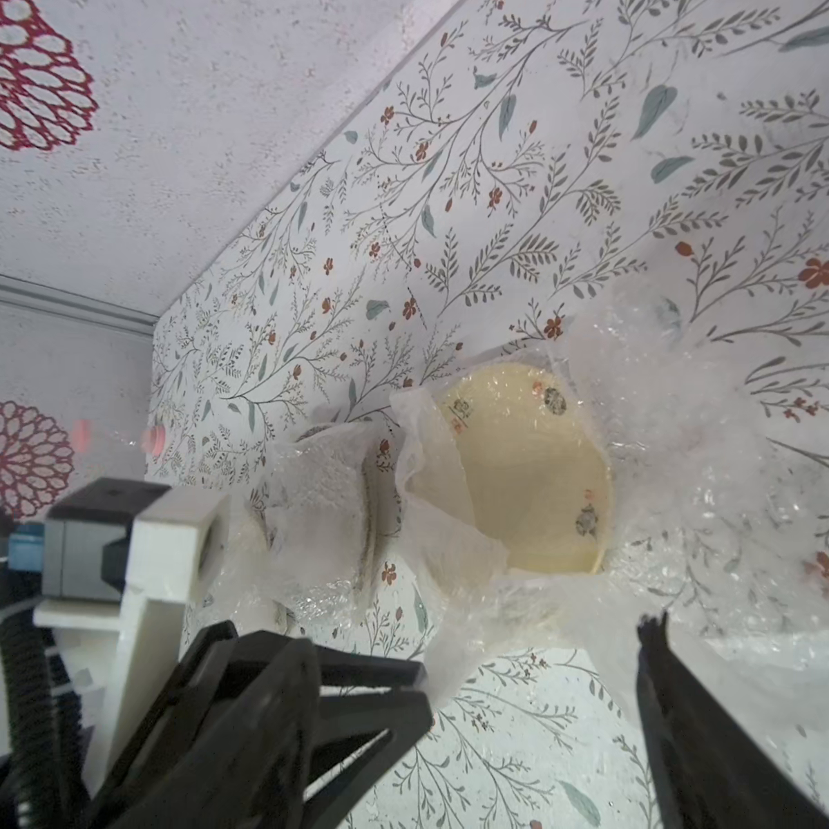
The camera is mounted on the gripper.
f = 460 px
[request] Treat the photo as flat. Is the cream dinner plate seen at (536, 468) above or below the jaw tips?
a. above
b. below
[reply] a
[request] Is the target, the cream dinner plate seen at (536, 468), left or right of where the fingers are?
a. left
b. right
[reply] b
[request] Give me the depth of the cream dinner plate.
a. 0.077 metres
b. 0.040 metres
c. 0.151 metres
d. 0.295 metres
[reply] d
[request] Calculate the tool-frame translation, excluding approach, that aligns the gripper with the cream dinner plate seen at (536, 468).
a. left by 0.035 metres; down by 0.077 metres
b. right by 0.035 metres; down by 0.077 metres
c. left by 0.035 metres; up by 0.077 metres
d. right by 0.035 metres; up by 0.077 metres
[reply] b
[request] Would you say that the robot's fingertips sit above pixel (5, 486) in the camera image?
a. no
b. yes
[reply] a
